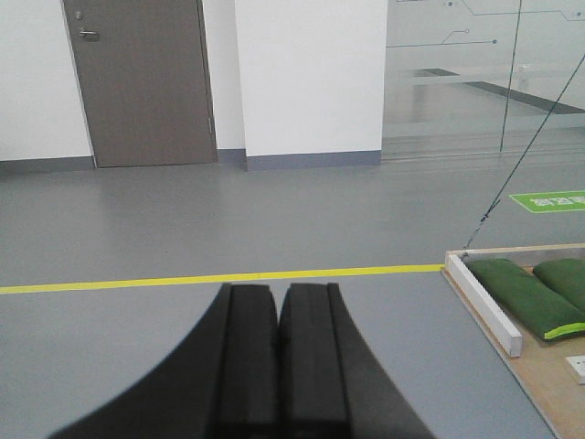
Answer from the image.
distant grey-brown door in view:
Yep.
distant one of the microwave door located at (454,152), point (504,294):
Not in view.
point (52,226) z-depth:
8.1 feet.
